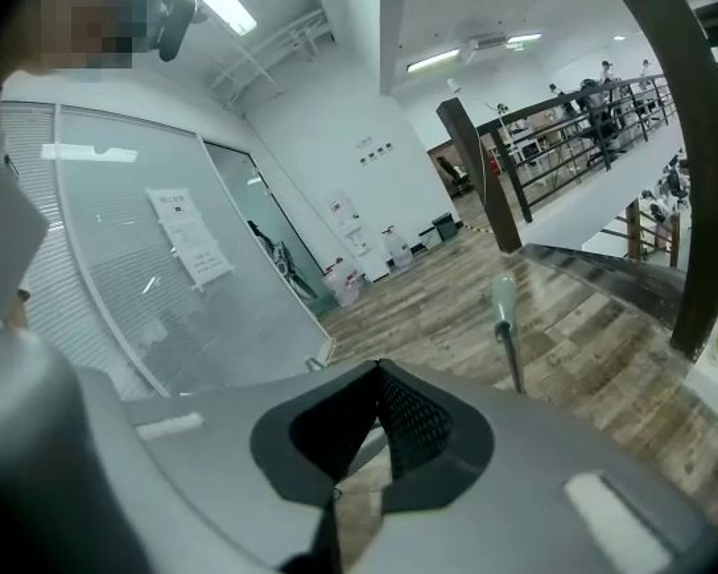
The depth of the spot at (358, 91) is one hundred ninety-four centimetres.
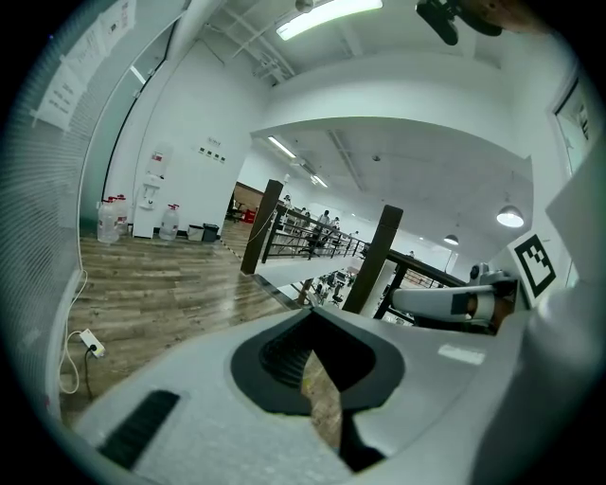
The depth of the spot at (404, 135) is two hundred thirty-seven centimetres.
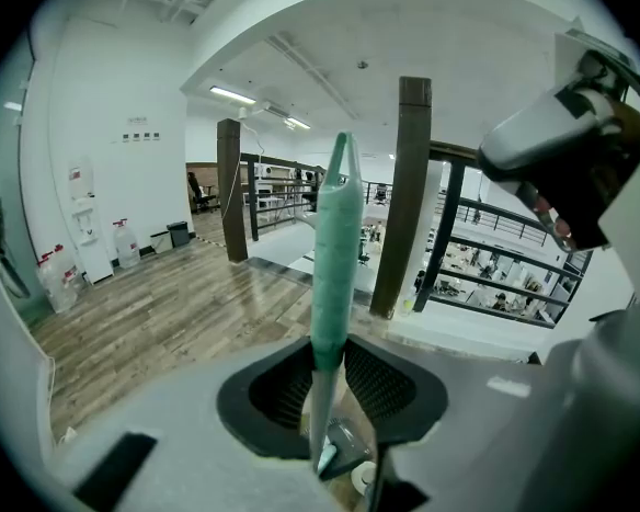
The depth of the spot at (386, 253) is eighty-one centimetres.
